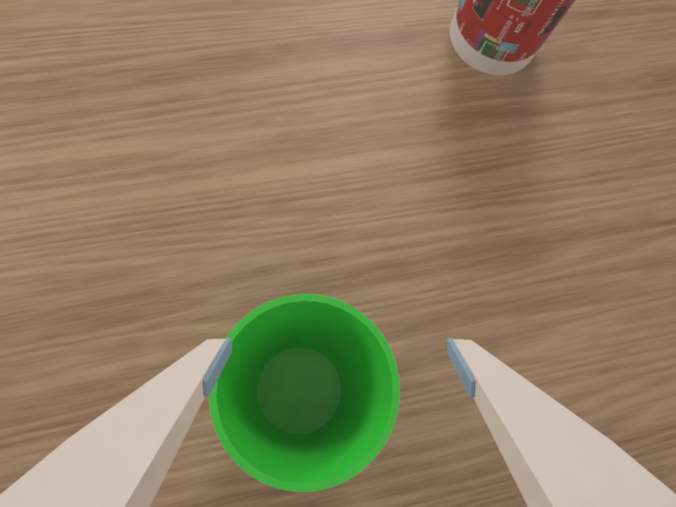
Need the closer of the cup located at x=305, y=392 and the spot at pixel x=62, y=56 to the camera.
cup located at x=305, y=392
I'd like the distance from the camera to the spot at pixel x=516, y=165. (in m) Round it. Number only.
0.34
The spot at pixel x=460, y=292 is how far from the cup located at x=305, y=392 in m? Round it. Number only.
0.11
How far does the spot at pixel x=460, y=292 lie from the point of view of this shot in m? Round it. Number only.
0.31
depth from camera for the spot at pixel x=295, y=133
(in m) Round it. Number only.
0.33
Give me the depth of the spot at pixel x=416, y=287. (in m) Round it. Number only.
0.31
